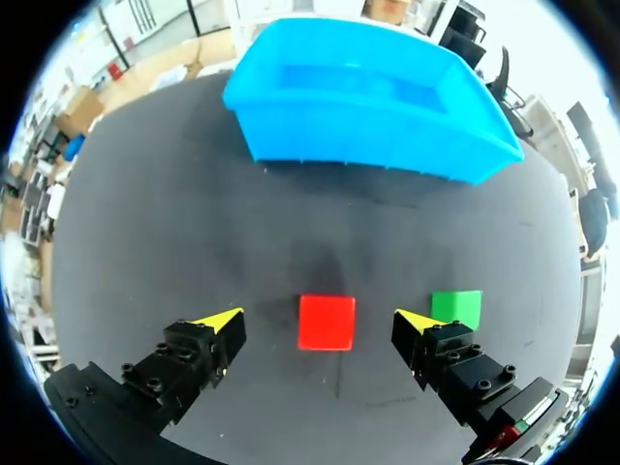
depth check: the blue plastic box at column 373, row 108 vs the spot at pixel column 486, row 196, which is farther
the spot at pixel column 486, row 196
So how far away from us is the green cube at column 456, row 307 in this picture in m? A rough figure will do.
0.11 meters
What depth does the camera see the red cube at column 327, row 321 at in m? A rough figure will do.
0.10 meters
